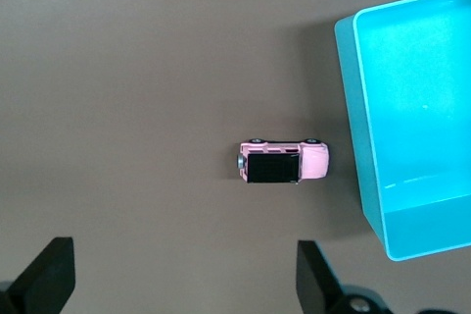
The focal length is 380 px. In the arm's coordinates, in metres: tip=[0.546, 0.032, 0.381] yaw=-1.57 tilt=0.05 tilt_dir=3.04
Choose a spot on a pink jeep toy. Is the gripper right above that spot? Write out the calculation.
Pink jeep toy: at (264, 161)
Where the gripper would land: (205, 104)
Offset right in the picture ≈ 0.079 m
Offset up in the picture ≈ -0.070 m
Picture right, in the arm's axes = (cos(yaw), sin(yaw)) = (cos(-1.57), sin(-1.57)) = (0.001, -1.000)
Picture up, in the arm's axes = (-sin(yaw), cos(yaw)) = (1.000, 0.001)
Move = offset right × picture right + offset up × picture up = 0.079 × (0.001, -1.000) + (-0.070) × (1.000, 0.001) = (-0.070, -0.079) m
New position = tip + move = (0.546, 0.032) + (-0.070, -0.079) = (0.476, -0.047) m
Length of the move = √((-0.070)² + (-0.079)²) = 0.106 m
Lined up (within 0.02 m)? 0.106 ≥ 0.02, so no
